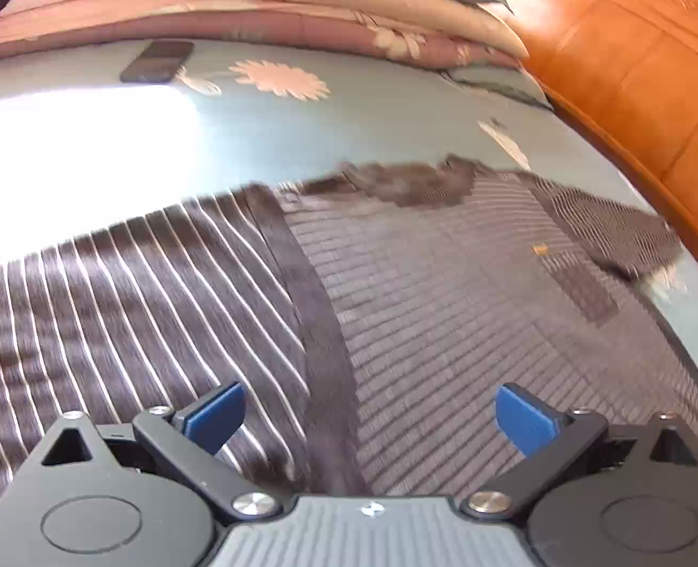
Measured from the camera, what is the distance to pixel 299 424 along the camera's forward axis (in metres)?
0.209

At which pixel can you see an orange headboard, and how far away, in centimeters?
(671, 107), 72.0 centimeters

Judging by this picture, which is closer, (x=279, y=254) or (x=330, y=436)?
(x=330, y=436)

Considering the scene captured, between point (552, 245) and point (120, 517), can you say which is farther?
point (552, 245)

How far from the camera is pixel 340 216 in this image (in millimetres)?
352

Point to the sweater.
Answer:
(457,306)

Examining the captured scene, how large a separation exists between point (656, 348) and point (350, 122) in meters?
0.494

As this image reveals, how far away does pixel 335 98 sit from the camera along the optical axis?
539 millimetres

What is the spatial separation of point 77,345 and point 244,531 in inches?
7.91

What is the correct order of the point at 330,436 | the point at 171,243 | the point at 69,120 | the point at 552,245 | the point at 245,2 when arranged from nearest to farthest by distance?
the point at 330,436
the point at 171,243
the point at 69,120
the point at 552,245
the point at 245,2

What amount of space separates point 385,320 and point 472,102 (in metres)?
0.679

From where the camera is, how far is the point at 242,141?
1.270ft

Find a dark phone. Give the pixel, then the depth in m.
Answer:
[159,61], 0.472 m

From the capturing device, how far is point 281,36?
64.9 centimetres

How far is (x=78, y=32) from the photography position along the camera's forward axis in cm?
44.9

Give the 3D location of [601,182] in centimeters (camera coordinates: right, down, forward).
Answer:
(55.8, -22.9, 74.3)

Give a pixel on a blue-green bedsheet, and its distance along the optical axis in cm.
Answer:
(350, 129), 48.0 cm

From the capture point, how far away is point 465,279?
13.93 inches

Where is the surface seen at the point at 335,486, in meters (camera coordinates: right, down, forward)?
(-0.009, 0.107, 0.192)

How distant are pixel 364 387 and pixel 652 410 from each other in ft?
1.061

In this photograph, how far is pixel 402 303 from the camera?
0.308m
